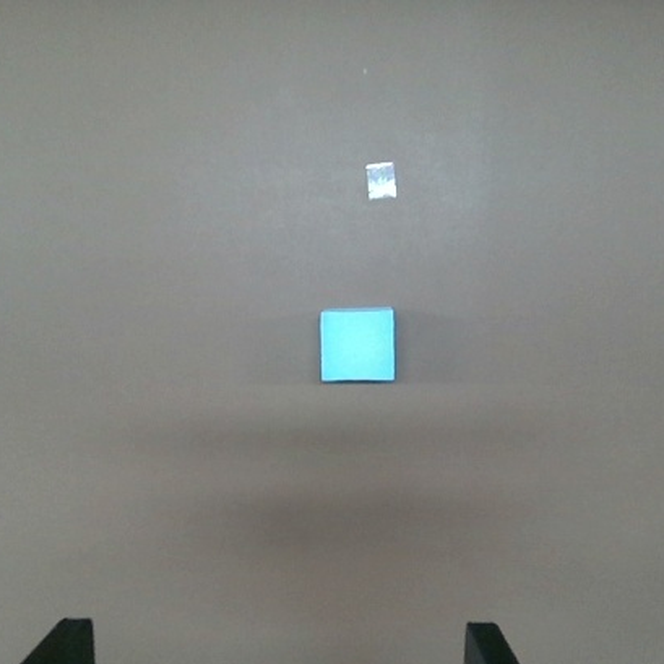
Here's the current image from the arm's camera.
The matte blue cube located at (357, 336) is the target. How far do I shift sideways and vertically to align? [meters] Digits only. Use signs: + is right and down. 0.041, -0.080
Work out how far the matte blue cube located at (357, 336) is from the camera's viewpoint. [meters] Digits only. 0.537
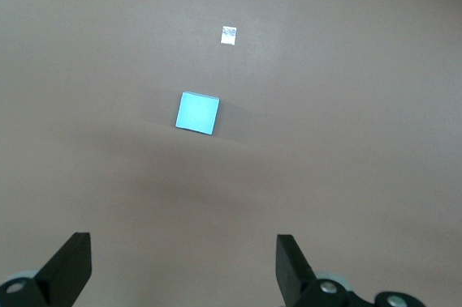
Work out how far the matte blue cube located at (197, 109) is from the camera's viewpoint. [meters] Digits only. 0.524
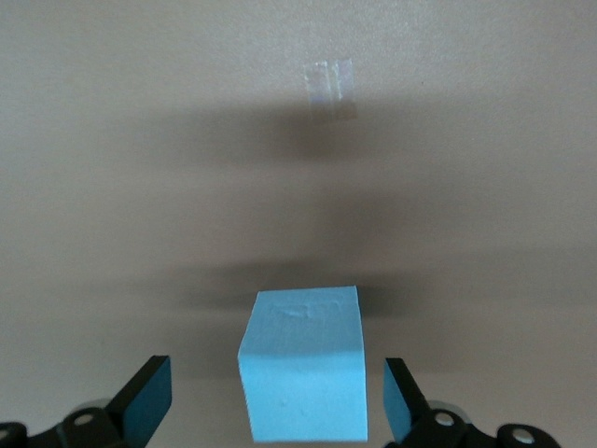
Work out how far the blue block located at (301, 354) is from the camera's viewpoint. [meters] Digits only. 0.177
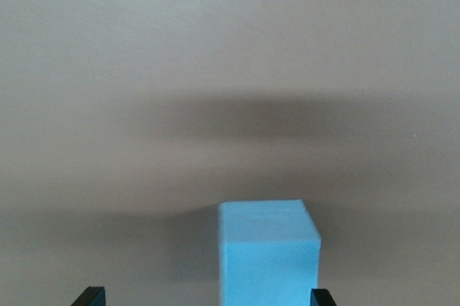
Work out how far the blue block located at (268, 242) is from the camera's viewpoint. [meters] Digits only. 0.197
